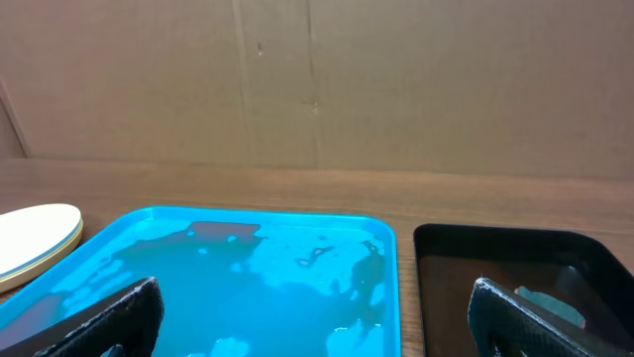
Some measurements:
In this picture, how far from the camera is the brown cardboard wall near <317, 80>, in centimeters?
59.5 centimeters
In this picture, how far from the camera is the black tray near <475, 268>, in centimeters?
35.9 centimeters
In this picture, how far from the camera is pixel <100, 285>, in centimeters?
37.5 centimeters
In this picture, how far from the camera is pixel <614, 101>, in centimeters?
49.6 centimeters
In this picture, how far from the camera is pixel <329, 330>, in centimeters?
29.8 centimeters
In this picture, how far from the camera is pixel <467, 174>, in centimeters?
59.0 centimeters
